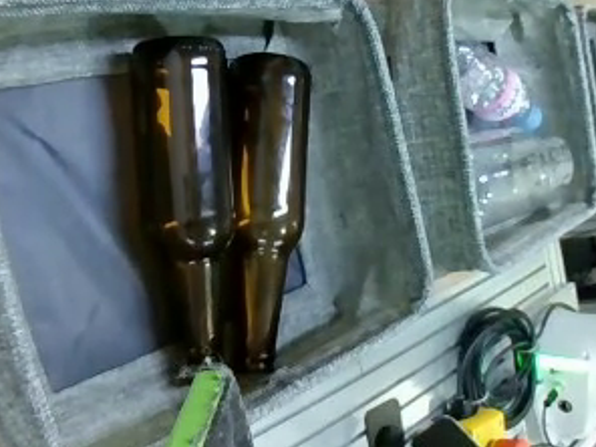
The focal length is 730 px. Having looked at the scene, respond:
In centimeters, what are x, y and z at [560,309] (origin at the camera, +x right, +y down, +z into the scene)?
(40.7, 13.6, 108.2)

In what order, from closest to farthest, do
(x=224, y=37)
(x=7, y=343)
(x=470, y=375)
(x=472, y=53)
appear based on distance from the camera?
1. (x=7, y=343)
2. (x=224, y=37)
3. (x=472, y=53)
4. (x=470, y=375)

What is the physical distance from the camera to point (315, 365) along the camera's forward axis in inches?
16.71

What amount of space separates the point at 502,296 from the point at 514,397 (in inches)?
5.68

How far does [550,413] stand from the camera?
1.019 meters

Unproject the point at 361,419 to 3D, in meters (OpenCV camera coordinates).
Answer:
(0.067, 0.212, 0.767)

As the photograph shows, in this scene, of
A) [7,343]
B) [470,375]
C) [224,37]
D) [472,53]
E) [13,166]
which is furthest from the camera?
[470,375]

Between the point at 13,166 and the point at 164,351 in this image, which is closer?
the point at 13,166

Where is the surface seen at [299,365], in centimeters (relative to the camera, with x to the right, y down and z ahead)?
(0.0, 8.5, 43.2)

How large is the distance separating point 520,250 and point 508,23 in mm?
271

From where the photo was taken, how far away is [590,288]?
254.7 cm

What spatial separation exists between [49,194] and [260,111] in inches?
5.28

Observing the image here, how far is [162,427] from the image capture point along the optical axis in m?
0.380

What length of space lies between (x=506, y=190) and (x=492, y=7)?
181 millimetres

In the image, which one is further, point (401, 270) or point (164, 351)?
point (401, 270)

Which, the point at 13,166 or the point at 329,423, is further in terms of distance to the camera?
the point at 329,423

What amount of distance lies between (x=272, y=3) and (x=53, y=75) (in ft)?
0.437

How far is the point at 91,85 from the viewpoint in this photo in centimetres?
39.9

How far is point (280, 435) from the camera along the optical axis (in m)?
0.678

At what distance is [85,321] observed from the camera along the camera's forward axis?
388 mm

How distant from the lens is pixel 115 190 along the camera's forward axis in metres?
0.408

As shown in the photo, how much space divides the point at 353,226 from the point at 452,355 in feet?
1.474

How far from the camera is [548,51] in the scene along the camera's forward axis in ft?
2.363
